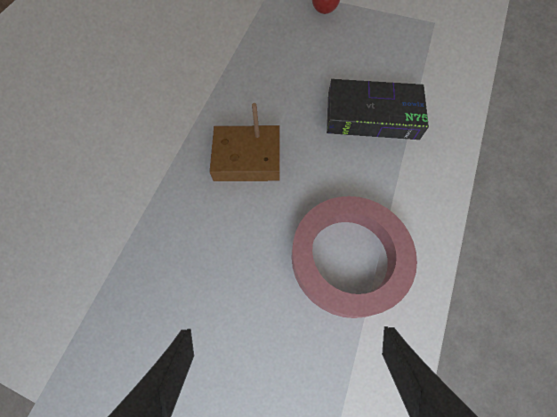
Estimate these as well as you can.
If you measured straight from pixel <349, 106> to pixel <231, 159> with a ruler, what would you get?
approx. 14.5 cm

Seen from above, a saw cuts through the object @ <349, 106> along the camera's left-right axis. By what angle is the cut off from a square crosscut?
approx. 85°

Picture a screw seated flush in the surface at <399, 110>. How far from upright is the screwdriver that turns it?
approx. 0°

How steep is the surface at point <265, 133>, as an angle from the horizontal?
approx. 0°

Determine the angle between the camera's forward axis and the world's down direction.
approx. 23°

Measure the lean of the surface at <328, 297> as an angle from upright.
approx. 90°

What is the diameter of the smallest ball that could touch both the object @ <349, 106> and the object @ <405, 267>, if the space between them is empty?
approx. 9.1 cm

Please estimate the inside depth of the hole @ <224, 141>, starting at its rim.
approx. 0.3 cm

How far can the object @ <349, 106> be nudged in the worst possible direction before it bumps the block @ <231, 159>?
approx. 5.5 cm

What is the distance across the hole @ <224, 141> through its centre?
approx. 0.8 cm

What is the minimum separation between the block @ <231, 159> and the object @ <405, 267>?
approx. 5.3 cm

